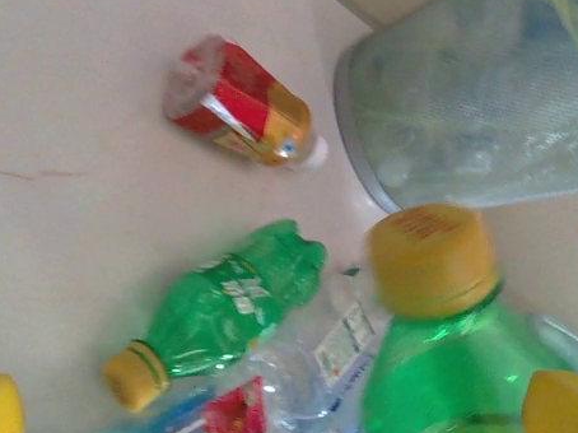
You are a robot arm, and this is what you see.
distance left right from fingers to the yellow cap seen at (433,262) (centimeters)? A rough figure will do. Right by 4 cm.
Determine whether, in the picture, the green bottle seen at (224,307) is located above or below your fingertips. Above.
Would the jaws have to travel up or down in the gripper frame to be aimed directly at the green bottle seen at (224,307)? Down.
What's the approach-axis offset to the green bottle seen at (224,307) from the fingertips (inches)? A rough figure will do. Approx. 6 in.
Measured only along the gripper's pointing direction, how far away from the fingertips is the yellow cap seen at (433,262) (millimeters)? Approx. 31 mm.
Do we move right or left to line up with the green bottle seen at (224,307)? Left.
